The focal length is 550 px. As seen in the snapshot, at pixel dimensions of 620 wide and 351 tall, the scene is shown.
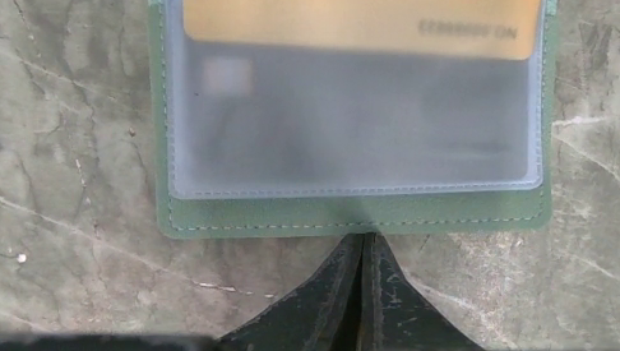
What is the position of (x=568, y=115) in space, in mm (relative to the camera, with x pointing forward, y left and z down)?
(145, -72, -17)

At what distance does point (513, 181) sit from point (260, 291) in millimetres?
76

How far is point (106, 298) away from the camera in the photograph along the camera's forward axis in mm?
156

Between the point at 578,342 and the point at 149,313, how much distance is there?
125mm

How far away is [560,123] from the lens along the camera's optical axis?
14.6cm

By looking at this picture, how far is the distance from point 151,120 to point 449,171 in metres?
0.08

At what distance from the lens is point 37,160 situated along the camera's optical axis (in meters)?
0.15

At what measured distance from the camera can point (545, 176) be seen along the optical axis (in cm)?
14.8

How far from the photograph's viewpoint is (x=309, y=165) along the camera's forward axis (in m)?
0.14

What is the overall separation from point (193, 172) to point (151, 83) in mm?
25

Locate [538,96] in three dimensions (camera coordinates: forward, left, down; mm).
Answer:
(141, -62, -21)

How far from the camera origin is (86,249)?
0.505ft

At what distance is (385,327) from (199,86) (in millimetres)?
83

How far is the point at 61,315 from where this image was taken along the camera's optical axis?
0.16m

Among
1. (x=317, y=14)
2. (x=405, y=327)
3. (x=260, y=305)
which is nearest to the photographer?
(x=405, y=327)

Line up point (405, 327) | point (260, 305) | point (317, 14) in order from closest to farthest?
point (405, 327) → point (317, 14) → point (260, 305)

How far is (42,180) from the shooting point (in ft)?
0.49

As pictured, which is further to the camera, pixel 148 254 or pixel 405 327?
pixel 148 254

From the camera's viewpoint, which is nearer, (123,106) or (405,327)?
(405,327)

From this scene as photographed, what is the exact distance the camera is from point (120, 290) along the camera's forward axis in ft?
0.51

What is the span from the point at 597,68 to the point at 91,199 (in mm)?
140

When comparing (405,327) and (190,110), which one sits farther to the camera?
(190,110)

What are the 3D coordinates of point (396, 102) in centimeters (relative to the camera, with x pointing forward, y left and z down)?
(14.1, -2.3, -1.9)
